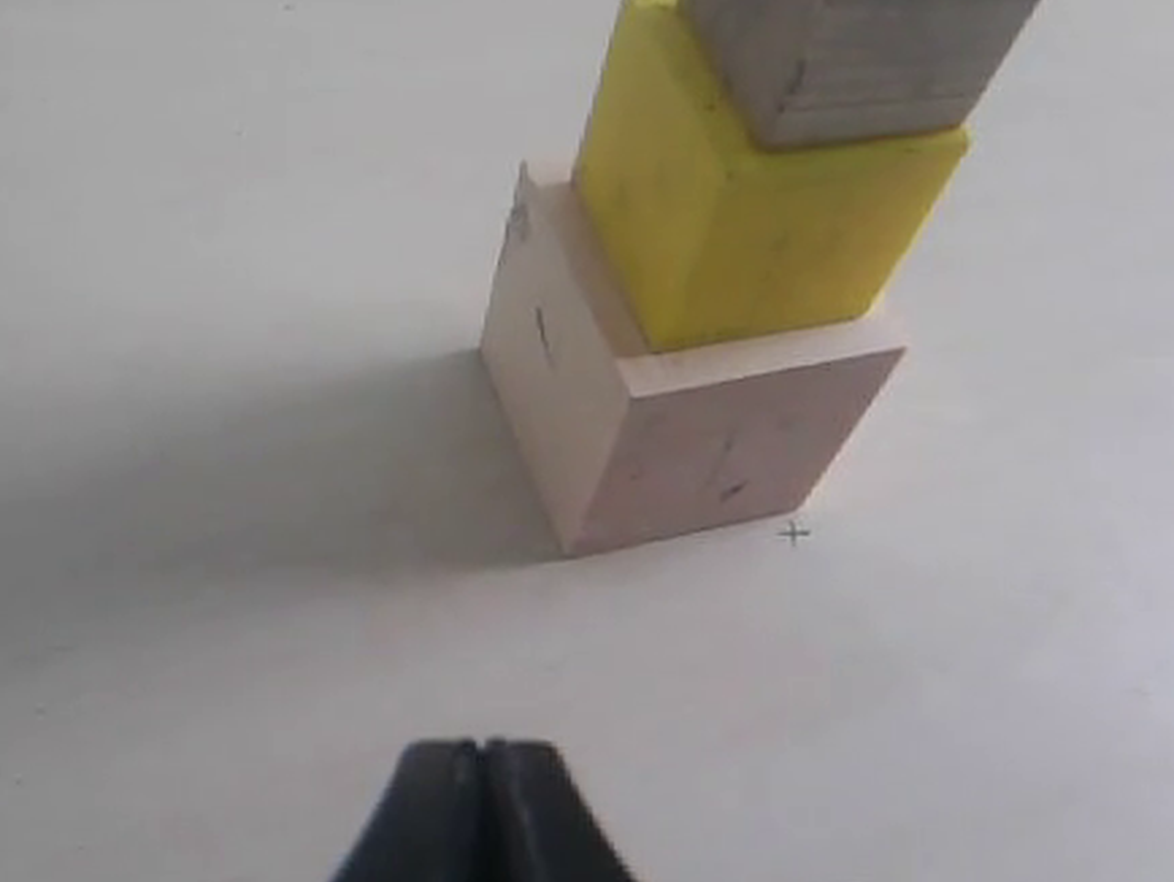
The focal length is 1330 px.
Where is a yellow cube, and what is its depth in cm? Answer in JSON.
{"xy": [734, 236], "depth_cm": 29.4}
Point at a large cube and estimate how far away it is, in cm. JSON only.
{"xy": [853, 17], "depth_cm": 25.1}
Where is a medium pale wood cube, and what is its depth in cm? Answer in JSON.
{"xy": [650, 445], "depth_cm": 33.6}
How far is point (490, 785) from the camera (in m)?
0.105
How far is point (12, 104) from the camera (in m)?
0.442
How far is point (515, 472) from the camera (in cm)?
39.3
